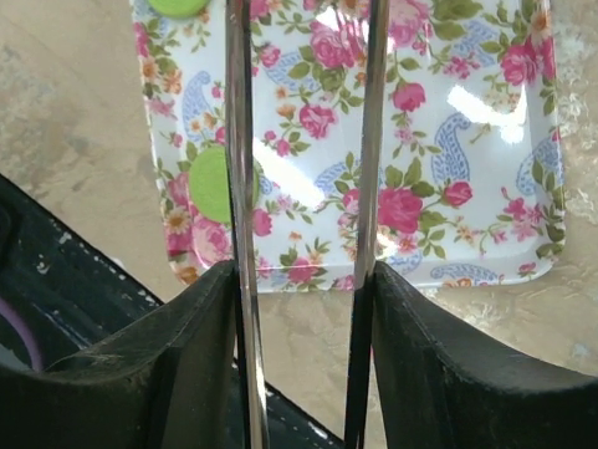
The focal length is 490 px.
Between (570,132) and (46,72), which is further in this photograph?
(46,72)

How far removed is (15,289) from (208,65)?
0.22 meters

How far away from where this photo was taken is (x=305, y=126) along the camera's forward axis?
0.26 meters

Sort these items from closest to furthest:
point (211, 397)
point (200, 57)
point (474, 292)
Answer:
1. point (211, 397)
2. point (474, 292)
3. point (200, 57)

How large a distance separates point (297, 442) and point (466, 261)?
0.15 meters

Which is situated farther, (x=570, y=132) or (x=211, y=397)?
(x=570, y=132)

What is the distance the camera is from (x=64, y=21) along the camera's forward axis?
1.033 feet

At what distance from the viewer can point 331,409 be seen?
0.942 ft

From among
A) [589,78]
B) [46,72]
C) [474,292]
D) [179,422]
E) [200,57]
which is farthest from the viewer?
[46,72]

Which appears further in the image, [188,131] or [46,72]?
[46,72]

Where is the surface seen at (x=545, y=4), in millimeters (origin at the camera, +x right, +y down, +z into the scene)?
(105, -94, 203)

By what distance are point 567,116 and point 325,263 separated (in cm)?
14.0

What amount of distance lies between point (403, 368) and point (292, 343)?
7.82 inches

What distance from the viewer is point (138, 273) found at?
32.3 cm

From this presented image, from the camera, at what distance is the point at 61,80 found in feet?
1.06

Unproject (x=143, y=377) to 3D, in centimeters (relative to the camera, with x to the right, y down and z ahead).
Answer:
(-2.1, 2.0, 6.5)

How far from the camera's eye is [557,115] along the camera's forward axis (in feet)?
0.68

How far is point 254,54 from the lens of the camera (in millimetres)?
267

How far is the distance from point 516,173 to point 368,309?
0.447 ft

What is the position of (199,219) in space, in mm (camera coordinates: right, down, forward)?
(-60, -3, 296)

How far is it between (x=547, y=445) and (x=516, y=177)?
20.5cm

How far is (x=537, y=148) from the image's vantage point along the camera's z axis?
0.22 meters

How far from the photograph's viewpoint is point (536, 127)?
0.720 ft
